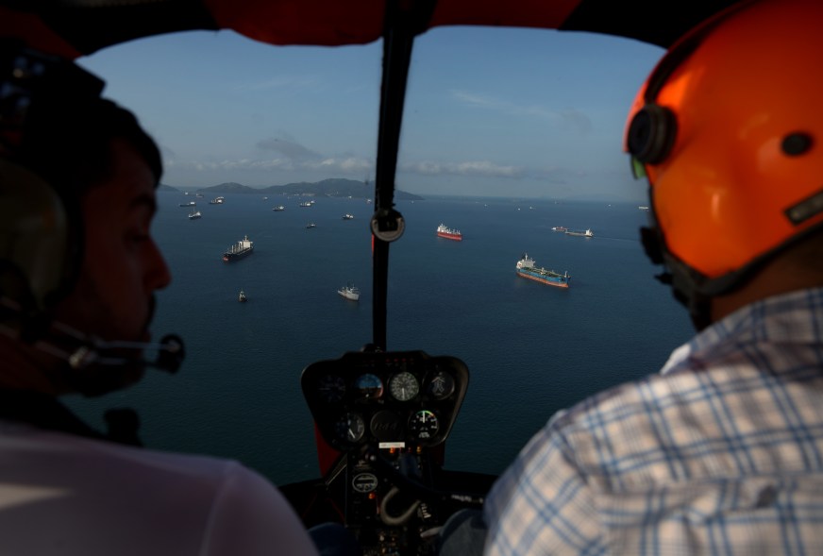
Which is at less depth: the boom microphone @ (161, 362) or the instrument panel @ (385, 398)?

The boom microphone.

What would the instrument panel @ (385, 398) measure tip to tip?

354 mm.

